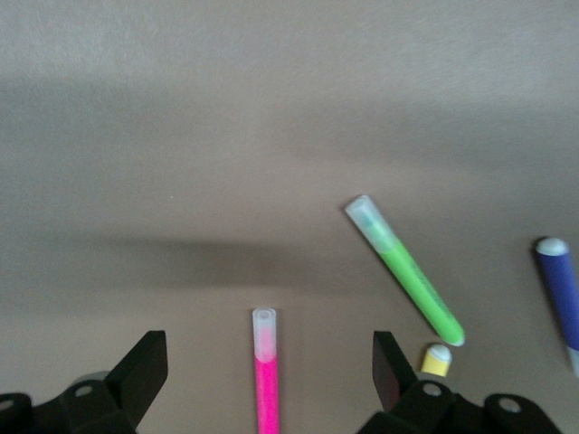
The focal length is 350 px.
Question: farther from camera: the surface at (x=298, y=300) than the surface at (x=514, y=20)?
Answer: yes

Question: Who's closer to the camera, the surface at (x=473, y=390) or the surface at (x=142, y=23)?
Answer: surface at (x=142, y=23)

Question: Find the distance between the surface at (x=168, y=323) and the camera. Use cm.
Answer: 24.4

